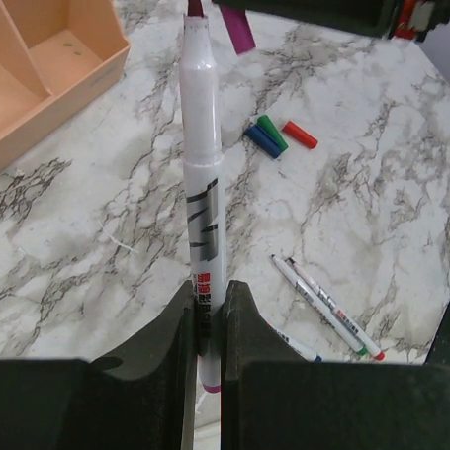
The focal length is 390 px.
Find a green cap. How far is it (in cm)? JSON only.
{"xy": [265, 123], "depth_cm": 39.2}
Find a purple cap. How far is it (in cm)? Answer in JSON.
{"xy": [234, 19], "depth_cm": 18.7}
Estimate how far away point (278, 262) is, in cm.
35.6
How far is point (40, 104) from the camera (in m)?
0.260
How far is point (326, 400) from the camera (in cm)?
3.3
